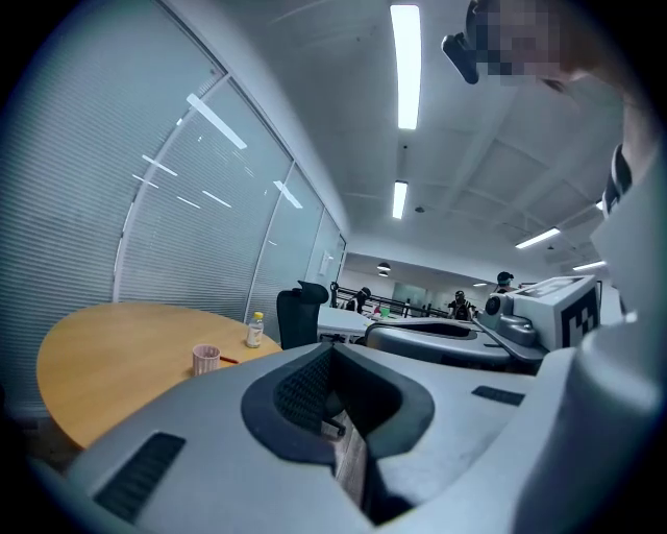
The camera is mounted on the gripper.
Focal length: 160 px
So how far away from us is the point at column 377, row 183 in this picture?
[a] 3.0 metres
[b] 5.6 metres
=> a
So how far away from us is the point at column 362, row 216 in this picture?
[a] 4.1 metres
[b] 2.2 metres
=> a
So how far away from us is the point at column 386, row 191 in this picture?
[a] 3.2 metres
[b] 9.7 metres
[c] 5.5 metres
=> a
So how far away from us is the cup at column 205, row 360 in this picture?
[a] 0.3 metres
[b] 0.2 metres
=> a
